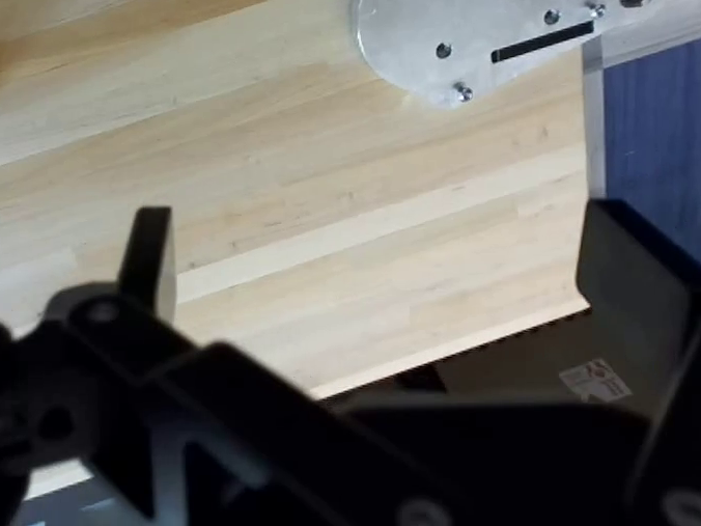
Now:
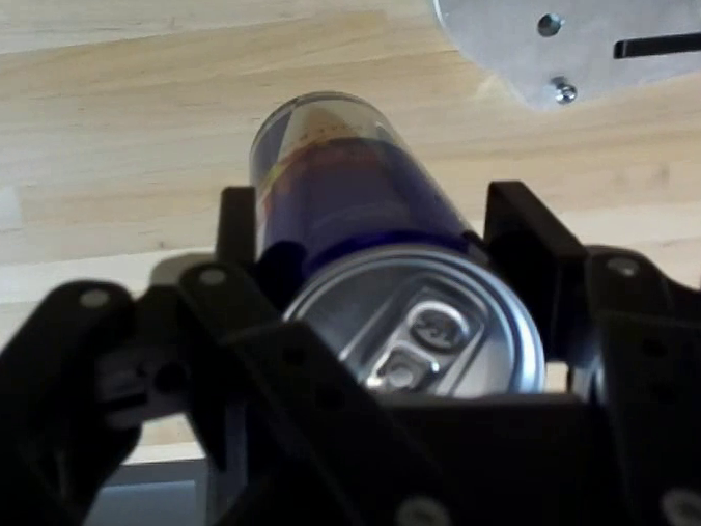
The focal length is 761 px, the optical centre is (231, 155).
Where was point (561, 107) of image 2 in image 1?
[464, 103]
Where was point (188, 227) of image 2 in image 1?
[208, 248]
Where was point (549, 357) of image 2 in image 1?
moved
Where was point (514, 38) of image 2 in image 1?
[422, 64]
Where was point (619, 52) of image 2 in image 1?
[495, 58]
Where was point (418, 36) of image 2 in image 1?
[353, 74]
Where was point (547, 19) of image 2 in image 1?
[441, 46]
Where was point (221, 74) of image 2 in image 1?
[216, 130]
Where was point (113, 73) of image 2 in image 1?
[135, 146]
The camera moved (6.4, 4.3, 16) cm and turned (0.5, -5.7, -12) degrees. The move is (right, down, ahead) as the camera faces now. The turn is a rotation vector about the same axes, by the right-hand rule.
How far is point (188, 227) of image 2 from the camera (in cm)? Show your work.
Same point in image 1: (208, 248)
Lens distortion: small
Without the rotation = (208, 248) rotated by (-0.5, 5.7, 12) degrees = (264, 256)
Parallax in x = 264 - 188 = 76 px
Pixels from centre = 264 - 231 = 33 px
Depth = (focal length × move right - pixels from centre × move ahead) / parallax = (761 × 6.4 - 33 × 16) / 76 = (4870.4 - 528) / 76 = 4342.4 / 76 = 57.1 cm
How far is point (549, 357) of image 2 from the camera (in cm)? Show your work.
Same point in image 1: it moved, so can't triangulate
Estimated depth ≈ 13.8 cm
